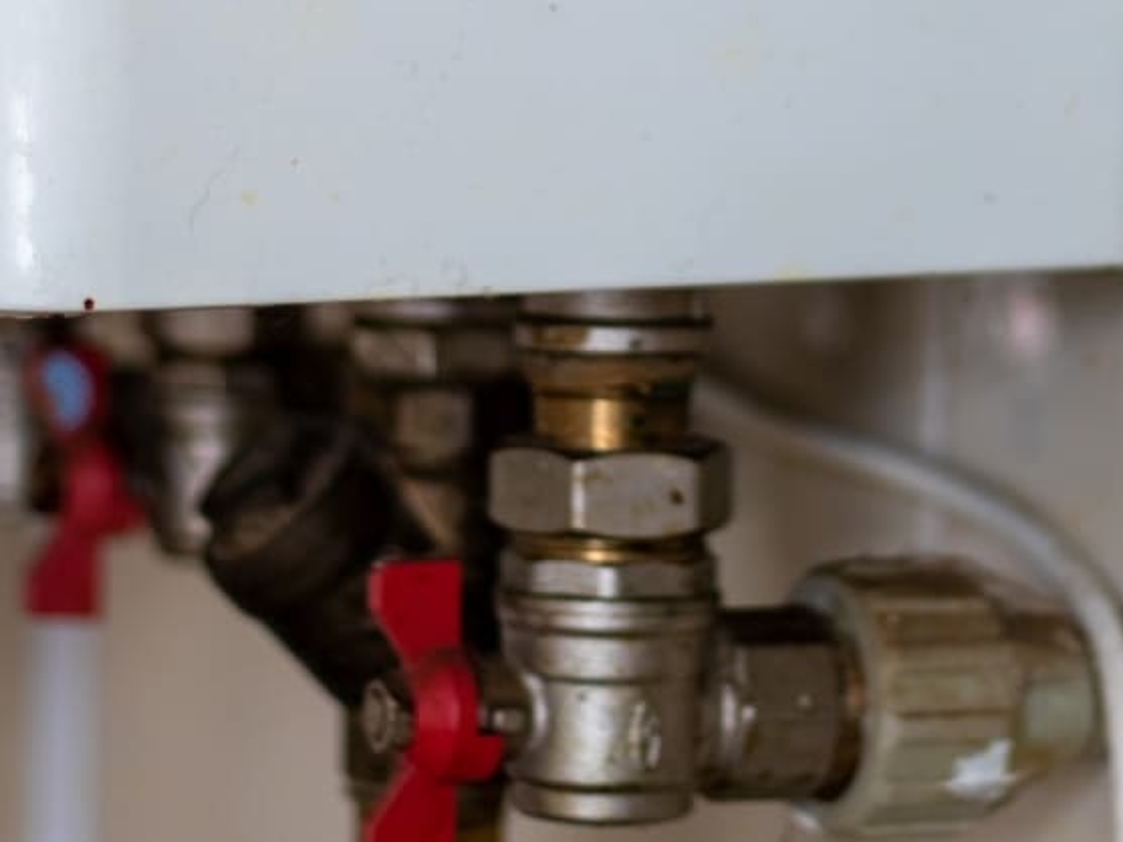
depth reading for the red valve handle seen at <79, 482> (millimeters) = 944
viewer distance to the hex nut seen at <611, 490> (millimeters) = 759
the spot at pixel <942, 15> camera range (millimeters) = 725
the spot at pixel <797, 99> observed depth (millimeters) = 714
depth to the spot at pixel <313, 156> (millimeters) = 677
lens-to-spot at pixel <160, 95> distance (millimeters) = 666
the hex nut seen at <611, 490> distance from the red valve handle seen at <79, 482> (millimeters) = 212
